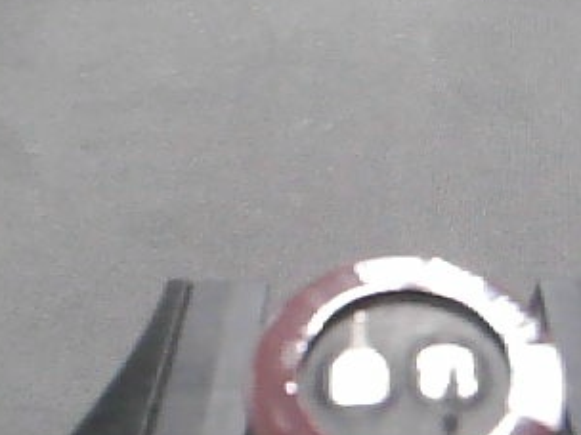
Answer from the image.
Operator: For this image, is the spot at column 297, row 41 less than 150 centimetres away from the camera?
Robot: Yes.
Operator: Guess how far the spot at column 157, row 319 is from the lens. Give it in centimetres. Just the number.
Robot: 10.7
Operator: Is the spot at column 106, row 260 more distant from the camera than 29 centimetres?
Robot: Yes.
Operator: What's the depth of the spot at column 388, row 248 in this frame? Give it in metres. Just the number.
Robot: 0.561
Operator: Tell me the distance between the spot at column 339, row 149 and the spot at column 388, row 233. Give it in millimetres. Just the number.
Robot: 85
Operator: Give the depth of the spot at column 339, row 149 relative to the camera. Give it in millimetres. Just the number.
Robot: 631
